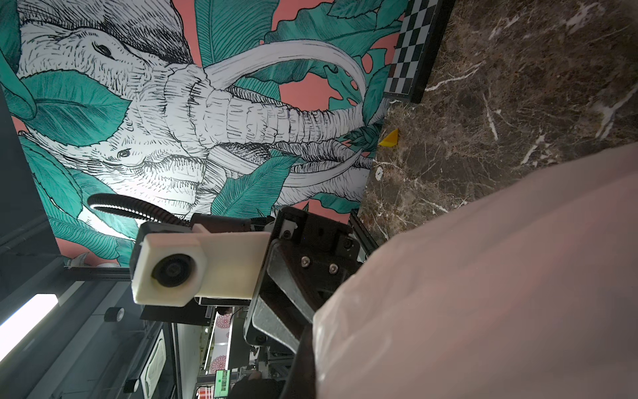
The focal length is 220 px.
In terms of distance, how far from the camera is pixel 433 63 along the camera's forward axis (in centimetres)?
48.9

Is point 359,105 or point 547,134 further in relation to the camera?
point 359,105

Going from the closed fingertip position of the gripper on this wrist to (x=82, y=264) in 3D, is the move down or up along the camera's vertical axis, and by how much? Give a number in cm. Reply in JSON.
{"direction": "down", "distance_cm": 13.3}

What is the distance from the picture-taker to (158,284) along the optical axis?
4.98 inches

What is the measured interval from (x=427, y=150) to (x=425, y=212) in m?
0.126

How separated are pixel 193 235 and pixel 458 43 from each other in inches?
21.73

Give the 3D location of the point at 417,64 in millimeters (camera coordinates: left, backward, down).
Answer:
(-227, -499, -293)

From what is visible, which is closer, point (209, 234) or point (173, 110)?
point (209, 234)

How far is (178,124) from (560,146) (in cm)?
76.4

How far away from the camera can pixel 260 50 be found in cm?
57.4

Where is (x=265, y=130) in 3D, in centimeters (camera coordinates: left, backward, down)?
(14.8, -66.0, -20.4)

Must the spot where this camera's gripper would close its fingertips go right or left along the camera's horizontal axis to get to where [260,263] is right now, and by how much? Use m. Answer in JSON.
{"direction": "left", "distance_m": 0.042}

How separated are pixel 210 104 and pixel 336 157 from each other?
1.292 feet

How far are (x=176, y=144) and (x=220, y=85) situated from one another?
19.7cm

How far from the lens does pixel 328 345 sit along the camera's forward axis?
75mm

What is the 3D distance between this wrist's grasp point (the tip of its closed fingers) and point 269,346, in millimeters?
86

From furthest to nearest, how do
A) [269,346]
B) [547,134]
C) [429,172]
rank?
[429,172] → [547,134] → [269,346]

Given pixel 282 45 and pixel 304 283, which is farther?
pixel 282 45

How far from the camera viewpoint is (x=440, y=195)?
44.5 cm

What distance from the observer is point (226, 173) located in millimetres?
689

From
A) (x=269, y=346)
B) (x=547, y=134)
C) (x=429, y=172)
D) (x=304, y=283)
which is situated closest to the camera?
(x=304, y=283)

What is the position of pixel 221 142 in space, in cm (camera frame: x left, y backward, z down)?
(27.5, -65.0, -16.9)

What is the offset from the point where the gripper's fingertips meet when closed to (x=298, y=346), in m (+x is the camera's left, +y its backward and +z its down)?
(0.007, 0.016, -0.004)

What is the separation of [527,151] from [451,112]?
16.6 cm

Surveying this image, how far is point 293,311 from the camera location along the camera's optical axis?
144 mm

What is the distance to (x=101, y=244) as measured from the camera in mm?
721

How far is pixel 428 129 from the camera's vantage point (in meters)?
0.490
